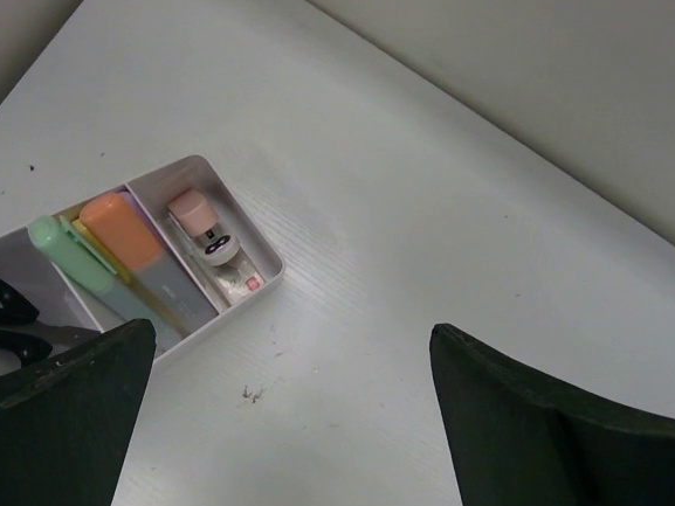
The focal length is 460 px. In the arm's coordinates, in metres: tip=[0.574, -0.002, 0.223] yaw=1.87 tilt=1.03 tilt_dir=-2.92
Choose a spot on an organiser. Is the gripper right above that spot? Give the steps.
Organiser: pixel (11, 258)
Going straight down, the gripper lands at: (268, 339)
Gap right in the picture ≈ -0.133 m
Gap up in the picture ≈ 0.038 m
Picture right, in the arm's axes = (cos(yaw), sin(yaw)) = (cos(1.87), sin(1.87)) = (-0.295, 0.956)
Picture up, in the arm's axes = (-sin(yaw), cos(yaw)) = (-0.956, -0.295)
Move = gap right · picture right + gap up · picture up = -0.133 · (-0.295, 0.956) + 0.038 · (-0.956, -0.295) = (0.003, -0.138) m
Target = tip + move = (0.574, -0.002) + (0.003, -0.138) = (0.577, -0.140) m
Length of the move = √(0.003² + (-0.138)²) = 0.138 m
Lined up (within 0.02 m)? 0.138 ≥ 0.02, so no
